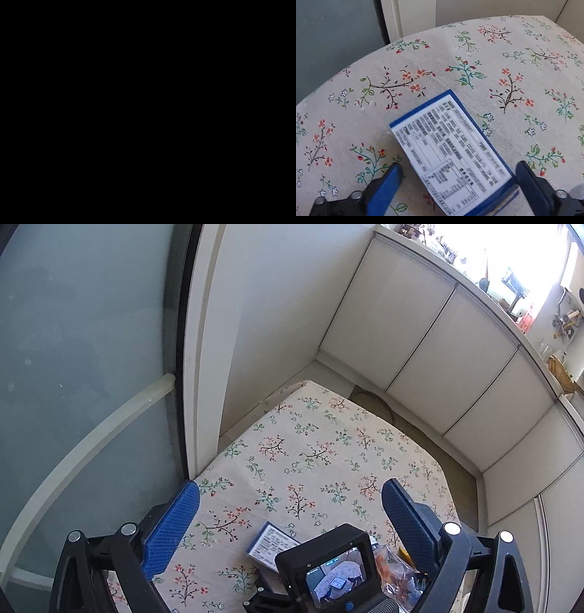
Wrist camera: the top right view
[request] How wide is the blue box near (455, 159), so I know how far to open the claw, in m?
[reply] 0.052 m or so.
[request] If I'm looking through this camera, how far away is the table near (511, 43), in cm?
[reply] The table near (511, 43) sits about 18.6 cm away.
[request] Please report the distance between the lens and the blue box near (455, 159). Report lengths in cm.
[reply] Roughly 9.6 cm from the viewpoint.
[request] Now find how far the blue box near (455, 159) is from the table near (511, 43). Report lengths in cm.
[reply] Around 18.4 cm, point to point.
